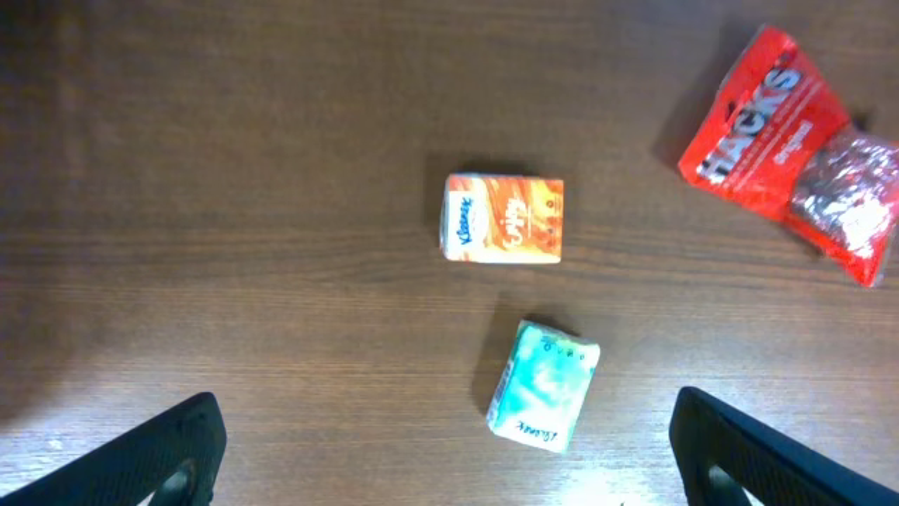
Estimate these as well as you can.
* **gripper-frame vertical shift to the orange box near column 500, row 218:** down by 0.035 m
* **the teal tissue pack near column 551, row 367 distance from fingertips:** 0.212 m
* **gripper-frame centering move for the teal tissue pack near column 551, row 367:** right by 0.065 m; down by 0.122 m
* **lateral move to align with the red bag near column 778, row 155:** right by 0.219 m
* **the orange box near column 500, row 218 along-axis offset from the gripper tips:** 0.199 m
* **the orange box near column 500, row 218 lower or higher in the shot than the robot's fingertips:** higher
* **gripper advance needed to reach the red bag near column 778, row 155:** 0.229 m
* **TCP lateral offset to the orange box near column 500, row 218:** right by 0.032 m
